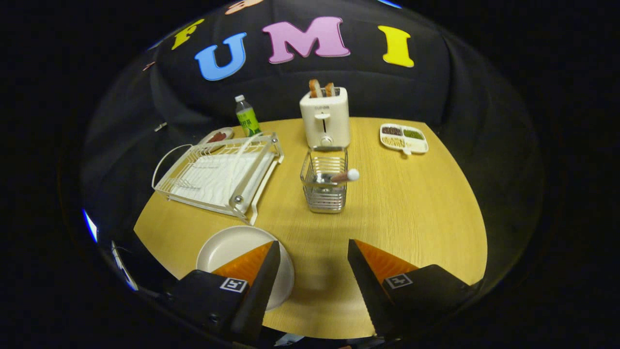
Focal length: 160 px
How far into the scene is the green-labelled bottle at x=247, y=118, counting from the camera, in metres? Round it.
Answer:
0.46
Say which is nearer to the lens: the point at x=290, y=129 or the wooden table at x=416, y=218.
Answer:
wooden table at x=416, y=218
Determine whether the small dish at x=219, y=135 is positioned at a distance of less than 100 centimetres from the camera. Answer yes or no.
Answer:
Yes
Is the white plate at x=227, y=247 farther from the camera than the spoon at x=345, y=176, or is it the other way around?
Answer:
white plate
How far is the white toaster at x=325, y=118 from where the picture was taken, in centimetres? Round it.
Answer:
34
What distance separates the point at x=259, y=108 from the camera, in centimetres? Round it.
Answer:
67
